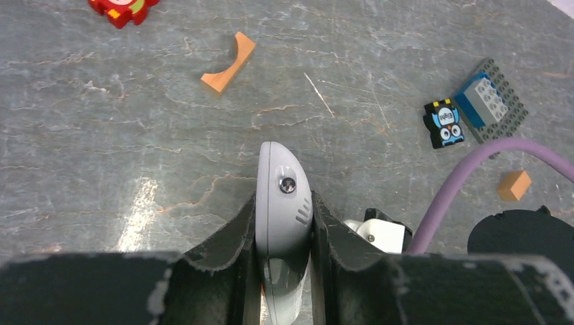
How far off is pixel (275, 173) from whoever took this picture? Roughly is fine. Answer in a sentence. Seen from the camera, pixel (275, 173) lies at a depth of 0.10 m.
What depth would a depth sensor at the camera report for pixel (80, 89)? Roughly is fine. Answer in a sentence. The camera is separated from pixel (80, 89) by 0.30 m.
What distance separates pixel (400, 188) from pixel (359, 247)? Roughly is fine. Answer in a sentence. The direct distance between pixel (400, 188) and pixel (359, 247) works out to 0.36 m.
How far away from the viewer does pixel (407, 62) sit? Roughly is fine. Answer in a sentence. The camera sees pixel (407, 62) at a depth of 0.45 m.
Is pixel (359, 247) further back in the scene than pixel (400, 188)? no
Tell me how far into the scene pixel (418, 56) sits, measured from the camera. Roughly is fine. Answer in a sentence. Measured from the camera, pixel (418, 56) is 0.45 m away.
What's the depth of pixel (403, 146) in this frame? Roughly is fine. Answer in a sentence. Pixel (403, 146) lies at roughly 0.42 m from the camera.
